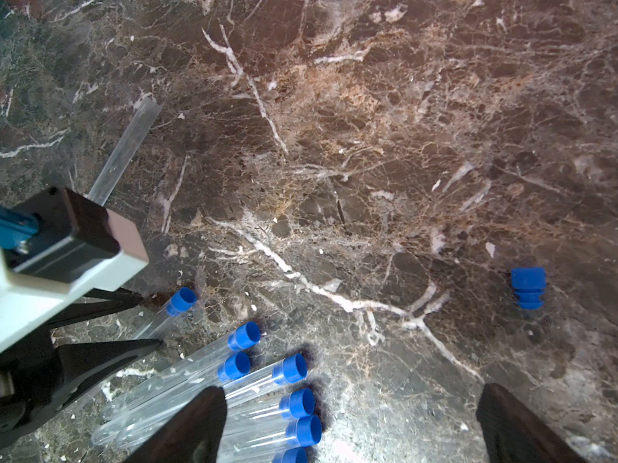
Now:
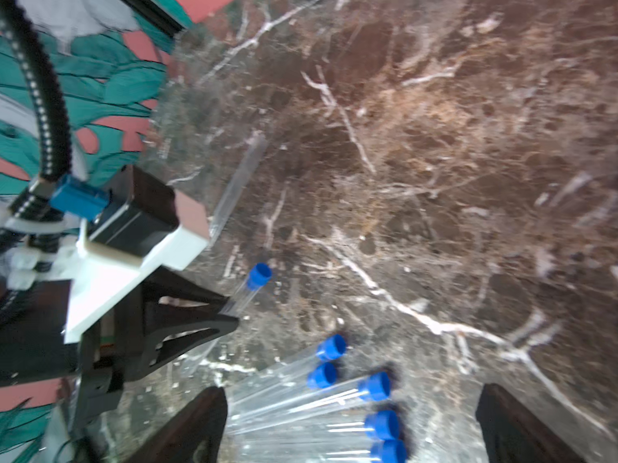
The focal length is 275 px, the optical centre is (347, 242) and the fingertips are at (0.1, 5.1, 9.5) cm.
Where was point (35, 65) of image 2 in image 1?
out of view
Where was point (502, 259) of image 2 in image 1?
[405, 238]
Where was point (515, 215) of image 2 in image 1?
[415, 199]
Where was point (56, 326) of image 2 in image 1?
out of view
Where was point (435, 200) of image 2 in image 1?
[346, 183]
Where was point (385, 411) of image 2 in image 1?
[300, 391]
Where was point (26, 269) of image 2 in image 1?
out of view
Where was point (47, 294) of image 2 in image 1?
out of view
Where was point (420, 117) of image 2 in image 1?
[332, 98]
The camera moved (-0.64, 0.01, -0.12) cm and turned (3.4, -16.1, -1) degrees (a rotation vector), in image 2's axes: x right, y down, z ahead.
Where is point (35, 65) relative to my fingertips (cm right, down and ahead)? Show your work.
Same point in image 1: out of view, so can't triangulate
Depth by eye: about 10.5 cm
Right of the camera: about -12.0 cm
Down from the camera: about -6.4 cm
Offset = (right, down, depth) - fingertips = (-12.0, -6.4, 10.5) - (0.1, 5.1, 9.5) = (-12.1, -11.5, 1.0) cm
Would closing now pinch that exact spot? no
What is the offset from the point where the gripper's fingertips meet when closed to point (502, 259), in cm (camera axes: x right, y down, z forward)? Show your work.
Same point in image 1: (405, 238)
Lens distortion: small
With the camera's turn undone = (405, 238) rotated by (-3.4, 16.1, 1) degrees = (493, 257)
Parallax in x = 493 - 502 = -9 px, too small to triangulate
Depth by eye: about 16.5 cm
Right of the camera = (x - centre x) * depth / focal length = (502 - 347) * 16.5 / 275 = 9.3 cm
Down from the camera = (y - centre y) * depth / focal length = (259 - 242) * 16.5 / 275 = 1.0 cm
Offset = (right, down, depth) - fingertips = (9.3, 1.0, 16.5) - (0.1, 5.1, 9.5) = (9.2, -4.1, 7.0) cm
Would closing now pinch that exact spot? no
